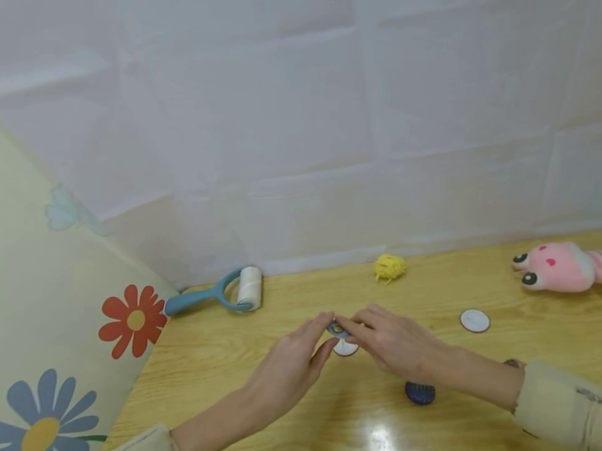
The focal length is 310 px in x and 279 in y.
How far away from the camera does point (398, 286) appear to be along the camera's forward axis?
609mm

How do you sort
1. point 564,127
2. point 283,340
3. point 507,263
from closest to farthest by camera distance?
point 283,340 → point 564,127 → point 507,263

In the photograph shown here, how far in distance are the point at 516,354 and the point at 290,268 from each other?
1.549ft

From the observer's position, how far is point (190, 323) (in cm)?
68.8

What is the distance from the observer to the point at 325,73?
0.44 metres

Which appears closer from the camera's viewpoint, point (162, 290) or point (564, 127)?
point (564, 127)

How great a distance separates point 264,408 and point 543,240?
0.65 meters

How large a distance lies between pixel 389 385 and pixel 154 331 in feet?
1.55

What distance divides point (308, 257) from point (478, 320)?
0.37 meters

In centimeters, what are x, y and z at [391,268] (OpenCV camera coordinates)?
(18.8, 9.8, 61.1)

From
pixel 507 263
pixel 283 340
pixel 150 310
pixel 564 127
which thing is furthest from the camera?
pixel 150 310

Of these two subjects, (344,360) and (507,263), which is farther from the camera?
(507,263)

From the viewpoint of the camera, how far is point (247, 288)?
664 mm

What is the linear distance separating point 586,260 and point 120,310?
0.83 meters

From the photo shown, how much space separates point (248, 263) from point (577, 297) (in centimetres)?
66.3

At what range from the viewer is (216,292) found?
66.5 cm

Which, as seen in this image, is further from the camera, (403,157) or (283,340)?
(403,157)

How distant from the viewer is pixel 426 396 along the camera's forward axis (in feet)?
1.41

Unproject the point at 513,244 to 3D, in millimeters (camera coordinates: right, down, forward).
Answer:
(465, 46, 608)

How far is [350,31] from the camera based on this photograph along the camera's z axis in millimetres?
397

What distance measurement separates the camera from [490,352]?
1.495 feet

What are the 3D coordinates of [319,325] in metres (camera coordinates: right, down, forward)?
(0.024, 0.137, 0.381)

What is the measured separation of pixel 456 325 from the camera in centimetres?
50.7
